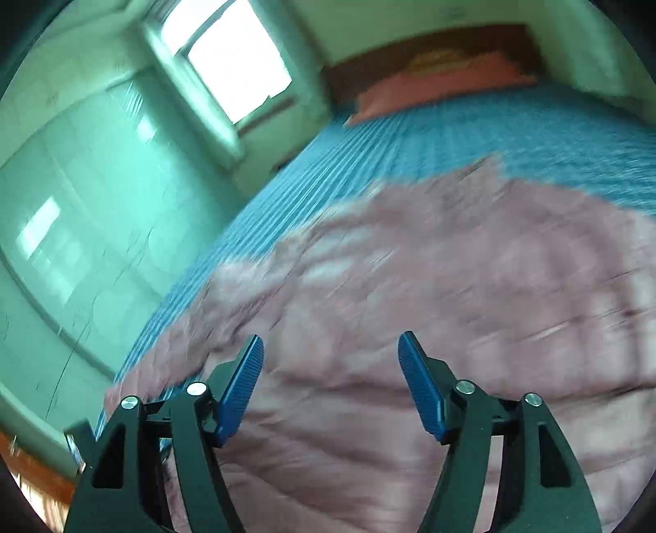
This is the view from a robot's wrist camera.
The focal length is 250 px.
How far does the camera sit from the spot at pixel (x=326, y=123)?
Close to 1610 mm.
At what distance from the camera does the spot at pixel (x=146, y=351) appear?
Looks like 433 mm.
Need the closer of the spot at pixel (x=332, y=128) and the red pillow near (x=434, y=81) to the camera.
The red pillow near (x=434, y=81) is nearer the lens.
